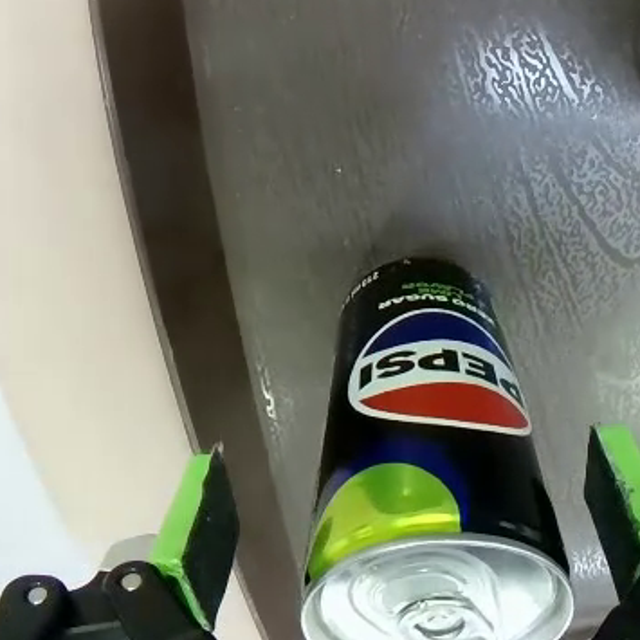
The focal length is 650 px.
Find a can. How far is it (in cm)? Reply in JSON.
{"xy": [438, 566], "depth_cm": 10.6}
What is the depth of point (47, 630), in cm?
7.8
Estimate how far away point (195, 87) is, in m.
0.18
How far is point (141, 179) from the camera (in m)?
0.18
